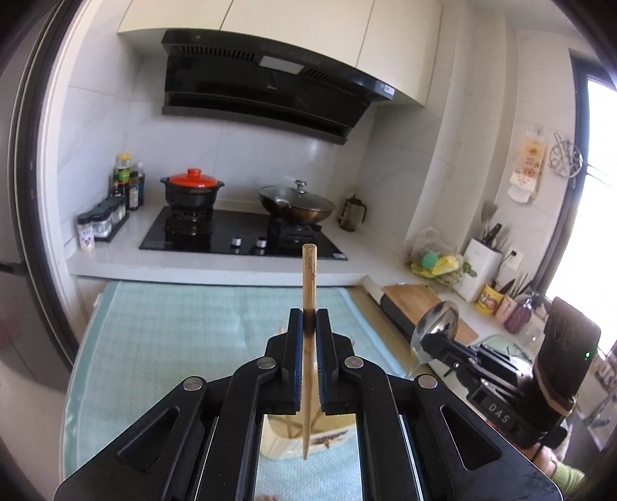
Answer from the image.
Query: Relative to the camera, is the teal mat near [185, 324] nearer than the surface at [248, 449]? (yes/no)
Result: No
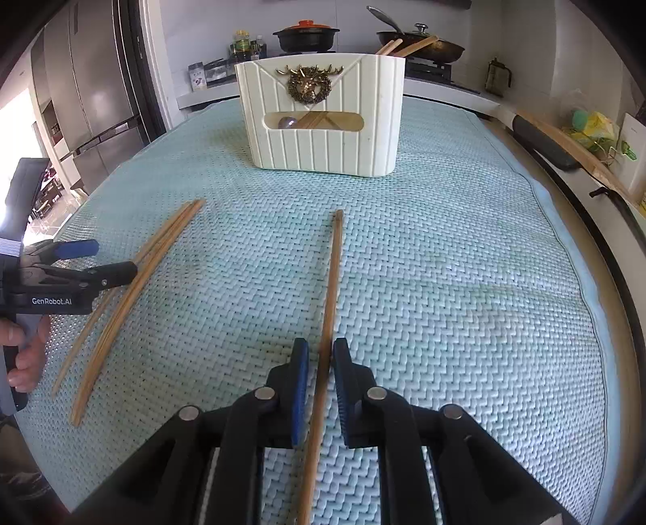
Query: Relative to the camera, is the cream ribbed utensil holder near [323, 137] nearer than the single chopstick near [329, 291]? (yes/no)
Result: No
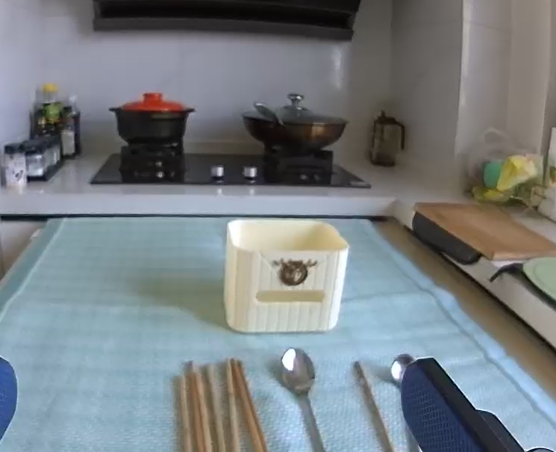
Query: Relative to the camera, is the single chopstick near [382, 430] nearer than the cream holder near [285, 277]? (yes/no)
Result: Yes
